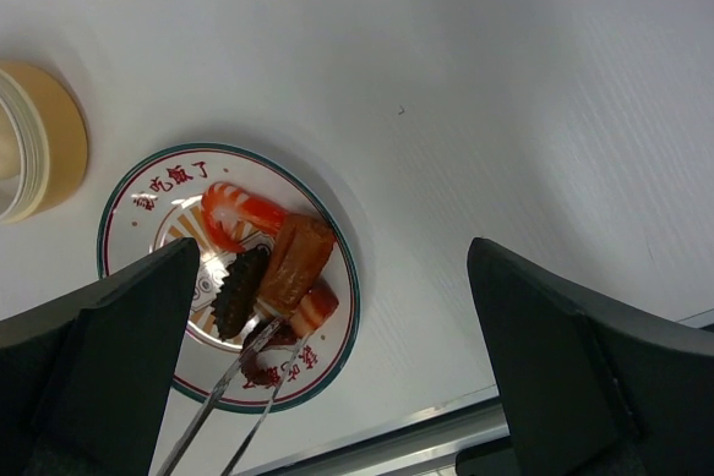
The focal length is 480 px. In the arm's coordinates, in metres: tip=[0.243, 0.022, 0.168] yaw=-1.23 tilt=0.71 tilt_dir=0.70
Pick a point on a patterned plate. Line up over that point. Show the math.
Patterned plate: pixel (153, 207)
Spot straight below the gripper: (408, 167)
Offset right in the picture ~ -0.181 m
Offset up in the picture ~ -0.034 m
Picture right, in the arm's axes = (cos(yaw), sin(yaw)) = (cos(-1.23), sin(-1.23)) = (0.334, -0.942)
Picture up, in the arm's axes = (-sin(yaw), cos(yaw)) = (0.942, 0.334)
Move = offset right * picture right + offset up * picture up = -0.181 * (0.334, -0.942) + (-0.034) * (0.942, 0.334) = (-0.092, 0.159) m
Goal = tip + move = (0.243, 0.022) + (-0.092, 0.159) = (0.151, 0.181) m
Length of the move = sqrt((-0.092)**2 + 0.159**2) = 0.184 m
Lined up already (within 0.02 m)? 0.184 >= 0.02, so no
